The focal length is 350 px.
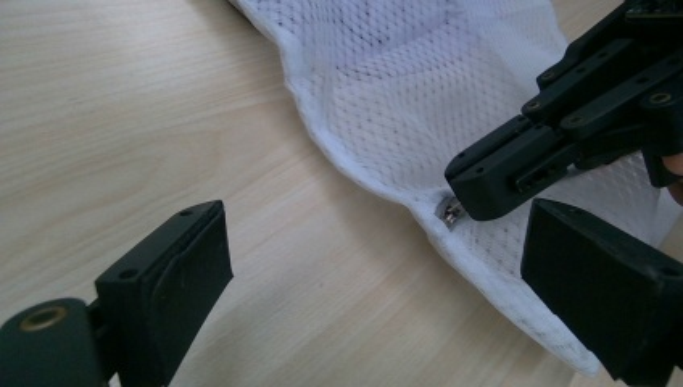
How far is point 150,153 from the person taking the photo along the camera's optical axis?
16.6 centimetres

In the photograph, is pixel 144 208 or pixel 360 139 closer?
pixel 144 208

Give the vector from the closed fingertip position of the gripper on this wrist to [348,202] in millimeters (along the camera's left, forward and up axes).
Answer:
(6, 70, 3)

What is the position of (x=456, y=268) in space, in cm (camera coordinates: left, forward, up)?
(-5.4, 16.5, -3.5)

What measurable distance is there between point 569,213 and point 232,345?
0.124m

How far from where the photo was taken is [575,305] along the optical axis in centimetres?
7.5

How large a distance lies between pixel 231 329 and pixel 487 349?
0.382ft

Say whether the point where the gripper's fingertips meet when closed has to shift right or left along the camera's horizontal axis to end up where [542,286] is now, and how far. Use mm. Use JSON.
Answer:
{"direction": "right", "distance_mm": 40}

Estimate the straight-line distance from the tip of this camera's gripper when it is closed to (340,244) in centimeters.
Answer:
6.0

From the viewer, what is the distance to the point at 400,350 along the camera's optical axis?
15.3 centimetres

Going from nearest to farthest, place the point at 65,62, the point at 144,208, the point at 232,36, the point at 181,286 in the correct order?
the point at 181,286 → the point at 144,208 → the point at 65,62 → the point at 232,36

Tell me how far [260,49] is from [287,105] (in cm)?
4.9

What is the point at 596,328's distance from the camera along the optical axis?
7.0 cm

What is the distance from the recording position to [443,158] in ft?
0.692

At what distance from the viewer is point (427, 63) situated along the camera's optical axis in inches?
9.57

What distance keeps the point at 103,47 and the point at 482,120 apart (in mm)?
231

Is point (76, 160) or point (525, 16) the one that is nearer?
point (76, 160)

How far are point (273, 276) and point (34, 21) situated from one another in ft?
0.609

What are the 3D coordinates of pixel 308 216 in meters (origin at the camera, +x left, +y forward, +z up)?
(0.016, 0.173, -0.011)

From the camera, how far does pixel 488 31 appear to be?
0.903 feet

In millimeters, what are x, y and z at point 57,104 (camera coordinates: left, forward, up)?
(136, 165, 43)

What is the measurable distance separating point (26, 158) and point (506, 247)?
0.232m

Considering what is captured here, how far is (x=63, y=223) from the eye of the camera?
141 millimetres

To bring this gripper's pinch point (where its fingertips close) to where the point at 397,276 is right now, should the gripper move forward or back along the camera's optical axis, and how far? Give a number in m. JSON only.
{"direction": "forward", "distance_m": 0.056}

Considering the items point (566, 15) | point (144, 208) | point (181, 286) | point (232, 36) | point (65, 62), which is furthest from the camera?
point (566, 15)

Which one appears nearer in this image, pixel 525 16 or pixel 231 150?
pixel 231 150

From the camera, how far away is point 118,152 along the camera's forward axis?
0.162 metres
